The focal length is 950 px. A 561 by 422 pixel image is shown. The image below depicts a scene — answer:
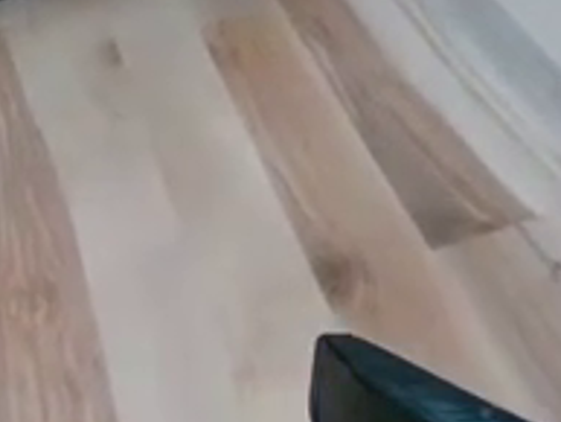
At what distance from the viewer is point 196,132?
45.2cm

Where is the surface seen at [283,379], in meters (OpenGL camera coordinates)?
(0.000, -0.060, -0.348)

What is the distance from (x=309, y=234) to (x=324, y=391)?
0.288 metres

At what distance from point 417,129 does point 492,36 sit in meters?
0.069

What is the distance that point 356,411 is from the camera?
97 mm

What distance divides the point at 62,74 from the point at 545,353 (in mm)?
284

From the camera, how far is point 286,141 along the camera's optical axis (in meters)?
0.438

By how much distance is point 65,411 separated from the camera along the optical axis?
34.8cm

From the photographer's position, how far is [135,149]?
0.450 metres

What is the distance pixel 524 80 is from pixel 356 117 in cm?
7.1

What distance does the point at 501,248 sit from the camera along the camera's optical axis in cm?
37.9

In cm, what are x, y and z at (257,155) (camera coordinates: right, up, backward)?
(-1.2, 2.5, -43.4)

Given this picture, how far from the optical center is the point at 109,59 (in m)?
0.504

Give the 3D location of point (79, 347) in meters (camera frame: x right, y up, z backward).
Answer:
(-0.079, -0.055, -0.369)

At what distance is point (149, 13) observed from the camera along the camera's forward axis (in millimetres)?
529

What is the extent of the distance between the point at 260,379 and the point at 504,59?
19.6cm

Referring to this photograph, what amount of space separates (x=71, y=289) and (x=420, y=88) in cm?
18.1

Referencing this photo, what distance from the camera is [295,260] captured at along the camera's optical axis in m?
0.388
